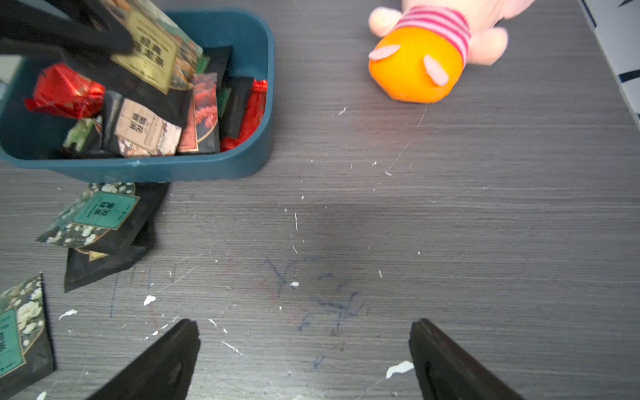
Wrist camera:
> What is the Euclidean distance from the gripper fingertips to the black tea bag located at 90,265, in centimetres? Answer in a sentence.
I'd put it at 22.2 centimeters.
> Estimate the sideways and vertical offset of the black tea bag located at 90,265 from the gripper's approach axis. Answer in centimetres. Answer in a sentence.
Move the gripper 19.7 centimeters left and 4.9 centimeters down.
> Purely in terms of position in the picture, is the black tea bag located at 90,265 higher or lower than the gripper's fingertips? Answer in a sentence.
The black tea bag located at 90,265 is higher in the picture.
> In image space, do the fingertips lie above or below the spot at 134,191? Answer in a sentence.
The fingertips appear below the spot at 134,191 in the image.
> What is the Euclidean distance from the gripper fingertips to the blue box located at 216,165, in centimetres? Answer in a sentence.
I'd put it at 14.6 centimeters.
